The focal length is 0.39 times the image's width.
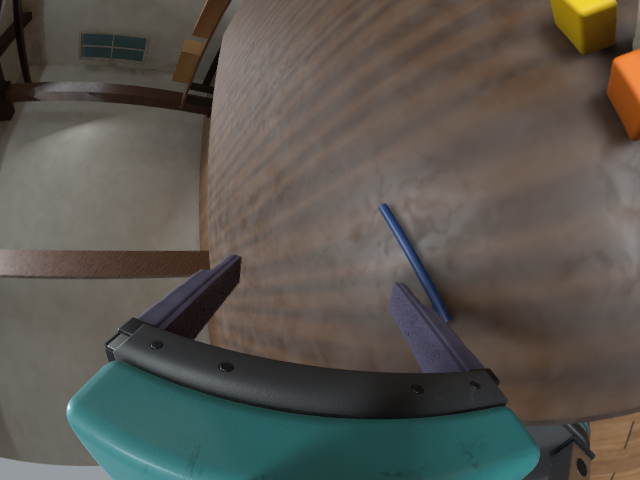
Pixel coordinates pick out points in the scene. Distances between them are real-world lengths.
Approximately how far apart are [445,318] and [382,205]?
12.5cm

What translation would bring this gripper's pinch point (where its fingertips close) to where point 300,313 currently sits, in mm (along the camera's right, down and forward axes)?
(-27, 77, 168)

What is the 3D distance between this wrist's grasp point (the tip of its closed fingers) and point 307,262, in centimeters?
15.5

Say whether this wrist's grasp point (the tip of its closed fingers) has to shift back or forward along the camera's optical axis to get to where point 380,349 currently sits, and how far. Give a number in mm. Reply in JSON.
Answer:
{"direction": "forward", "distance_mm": 50}

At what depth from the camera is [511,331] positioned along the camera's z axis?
15.1cm

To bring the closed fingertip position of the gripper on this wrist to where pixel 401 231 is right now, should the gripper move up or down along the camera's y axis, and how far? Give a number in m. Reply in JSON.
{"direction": "up", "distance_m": 0.044}

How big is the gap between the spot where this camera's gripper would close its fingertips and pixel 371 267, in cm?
8.7

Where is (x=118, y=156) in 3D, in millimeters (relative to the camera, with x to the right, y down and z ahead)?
(-3816, -1581, 3505)

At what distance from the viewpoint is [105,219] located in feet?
10.54

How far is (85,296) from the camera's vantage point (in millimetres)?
2727

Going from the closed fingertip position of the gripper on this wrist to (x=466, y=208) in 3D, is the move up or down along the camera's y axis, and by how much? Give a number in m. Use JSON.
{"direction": "up", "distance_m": 0.062}

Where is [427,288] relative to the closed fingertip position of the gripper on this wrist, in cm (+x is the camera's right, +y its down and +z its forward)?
(9.8, 0.7, 0.1)

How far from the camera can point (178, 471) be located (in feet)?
0.09

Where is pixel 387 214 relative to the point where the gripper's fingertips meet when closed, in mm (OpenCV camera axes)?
(70, -61, 37)

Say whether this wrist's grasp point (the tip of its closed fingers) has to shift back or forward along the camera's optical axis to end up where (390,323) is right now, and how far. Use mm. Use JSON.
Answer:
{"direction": "forward", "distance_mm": 42}

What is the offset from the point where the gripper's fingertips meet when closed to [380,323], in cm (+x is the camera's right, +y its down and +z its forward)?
(6.8, 5.5, 5.2)

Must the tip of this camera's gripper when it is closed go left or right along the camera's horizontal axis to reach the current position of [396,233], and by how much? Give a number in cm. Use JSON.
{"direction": "right", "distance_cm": 7.6}

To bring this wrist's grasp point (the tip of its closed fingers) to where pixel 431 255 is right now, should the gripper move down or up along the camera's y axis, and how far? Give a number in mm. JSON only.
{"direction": "up", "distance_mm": 22}
